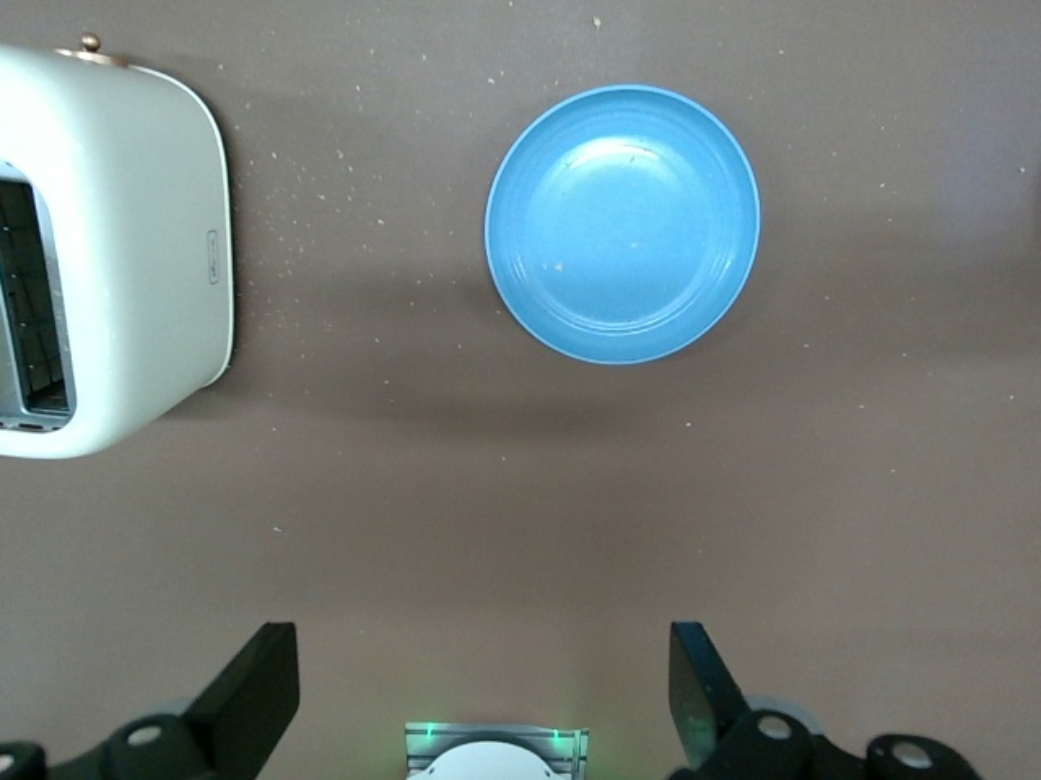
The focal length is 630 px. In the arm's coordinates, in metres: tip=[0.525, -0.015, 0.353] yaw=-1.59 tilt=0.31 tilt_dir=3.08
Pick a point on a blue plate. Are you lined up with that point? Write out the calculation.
Blue plate: at (623, 215)
Going straight down, the gripper lands at: (516, 305)
Gap right in the picture ≈ 0.082 m
Gap up in the picture ≈ 0.063 m
Picture right, in the arm's axes = (cos(yaw), sin(yaw)) = (cos(-1.59), sin(-1.59)) = (-0.019, -1.000)
Picture up, in the arm's axes = (-sin(yaw), cos(yaw)) = (1.000, -0.019)
Move = gap right × picture right + gap up × picture up = 0.082 × (-0.019, -1.000) + 0.063 × (1.000, -0.019) = (0.061, -0.083) m
New position = tip + move = (0.525, -0.015) + (0.061, -0.083) = (0.586, -0.098) m
Length of the move = √(0.061² + (-0.083)²) = 0.103 m
Lined up (within 0.02 m)? 0.103 ≥ 0.02, so no
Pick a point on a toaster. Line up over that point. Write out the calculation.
Toaster: at (117, 301)
Going straight down, the gripper lands at: (516, 305)
Gap right in the picture ≈ -0.215 m
Gap up in the picture ≈ 0.041 m
Picture right, in the arm's axes = (cos(yaw), sin(yaw)) = (cos(-1.59), sin(-1.59)) = (-0.019, -1.000)
Picture up, in the arm's axes = (-sin(yaw), cos(yaw)) = (1.000, -0.019)
Move = gap right × picture right + gap up × picture up = -0.215 × (-0.019, -1.000) + 0.041 × (1.000, -0.019) = (0.045, 0.214) m
New position = tip + move = (0.525, -0.015) + (0.045, 0.214) = (0.570, 0.199) m
Length of the move = √(0.045² + 0.214²) = 0.219 m
Lined up before the move (within 0.02 m)? 0.219 ≥ 0.02, so no
